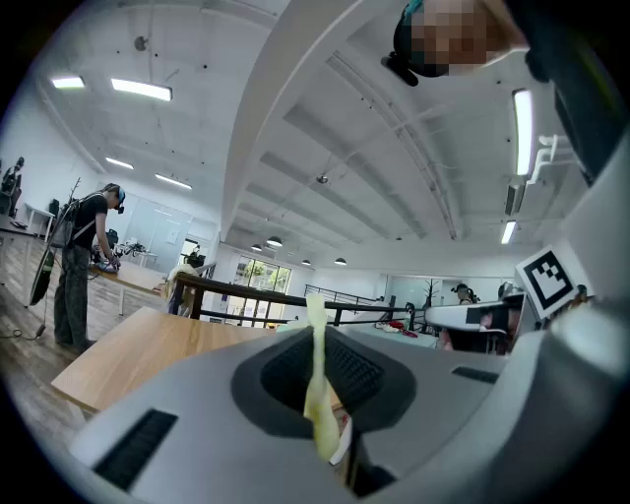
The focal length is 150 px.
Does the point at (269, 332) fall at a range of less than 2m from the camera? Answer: yes
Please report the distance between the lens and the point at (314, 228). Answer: 6.11m
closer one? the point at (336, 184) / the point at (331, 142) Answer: the point at (331, 142)
